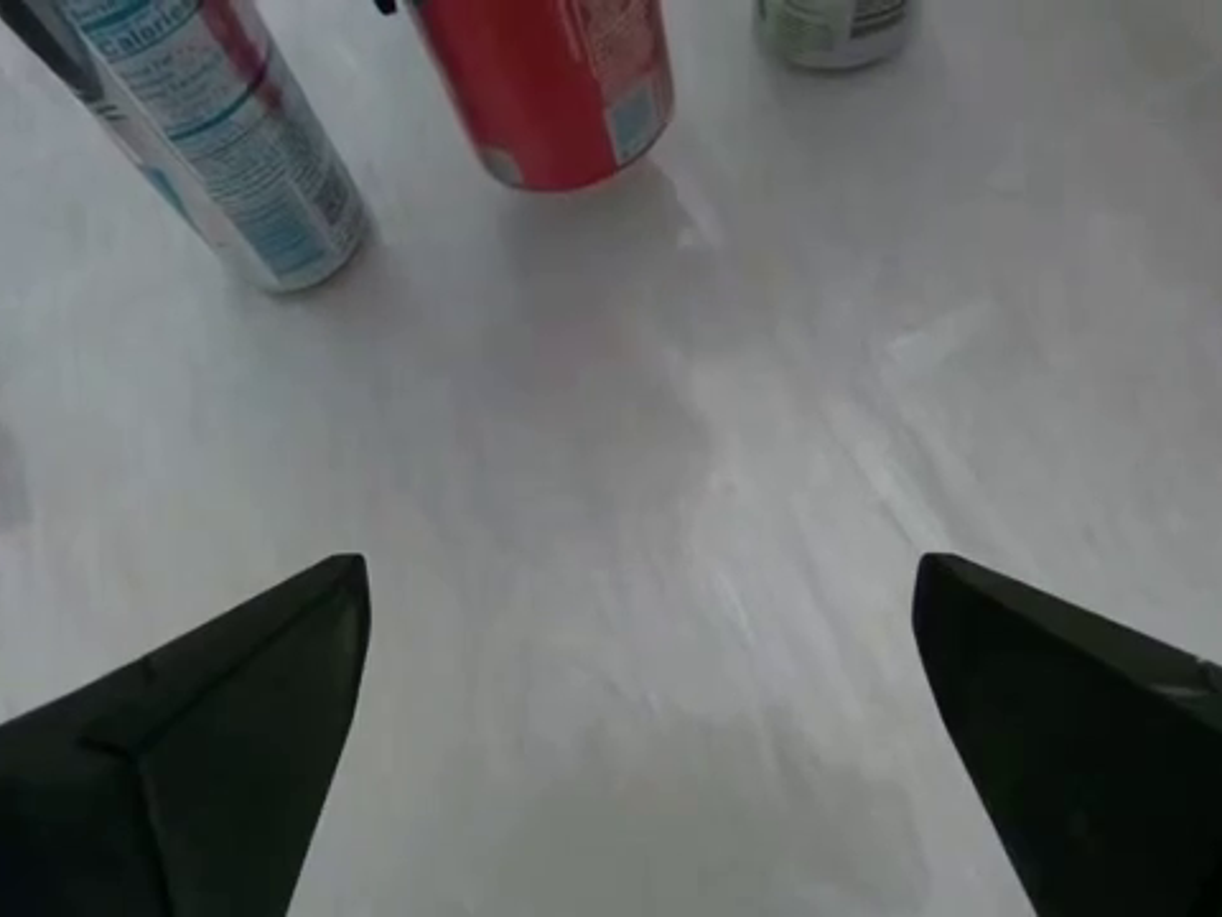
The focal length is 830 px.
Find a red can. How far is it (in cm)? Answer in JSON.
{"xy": [556, 64], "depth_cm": 21.7}
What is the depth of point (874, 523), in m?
0.231
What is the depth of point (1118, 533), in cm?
22.0
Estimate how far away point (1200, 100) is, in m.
0.260
